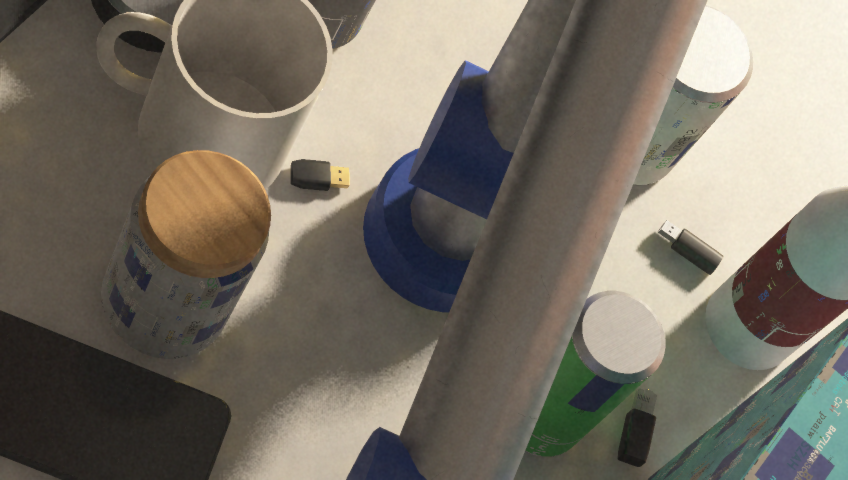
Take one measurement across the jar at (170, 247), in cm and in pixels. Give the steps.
True size: about 7.1 cm
Edges: (124, 224), (246, 284)
Size in pixels = sqrt((246 - 124)^2 + (284 - 224)^2) = 136 px
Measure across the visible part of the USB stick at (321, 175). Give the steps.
True size: about 3.5 cm
Edges: (290, 172), (348, 178)
Size in pixels = sqrt((348 - 290)^2 + (178 - 172)^2) = 58 px
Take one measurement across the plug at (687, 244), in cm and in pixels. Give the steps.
True size: about 4.2 cm
Edges: (661, 226), (717, 266)
Size in pixels = sqrt((717 - 661)^2 + (266 - 226)^2) = 69 px
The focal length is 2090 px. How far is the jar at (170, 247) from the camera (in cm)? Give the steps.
Distance = focal length * true size / size in pixels = 2090 * 7.1 / 136 = 109.1 cm
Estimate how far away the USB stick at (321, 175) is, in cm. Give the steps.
Distance = focal length * true size / size in pixels = 2090 * 3.5 / 58 = 126.1 cm
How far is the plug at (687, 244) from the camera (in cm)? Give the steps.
Distance = focal length * true size / size in pixels = 2090 * 4.2 / 69 = 127.2 cm
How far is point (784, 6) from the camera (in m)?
1.403
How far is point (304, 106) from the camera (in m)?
1.136
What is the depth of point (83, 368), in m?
1.151
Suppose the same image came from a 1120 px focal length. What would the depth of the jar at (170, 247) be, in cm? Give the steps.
Distance = focal length * true size / size in pixels = 1120 * 7.1 / 136 = 58.5 cm
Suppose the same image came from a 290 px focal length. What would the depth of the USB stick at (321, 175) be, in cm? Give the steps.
Distance = focal length * true size / size in pixels = 290 * 3.5 / 58 = 17.5 cm
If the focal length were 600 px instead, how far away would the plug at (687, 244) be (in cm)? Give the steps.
Distance = focal length * true size / size in pixels = 600 * 4.2 / 69 = 36.5 cm
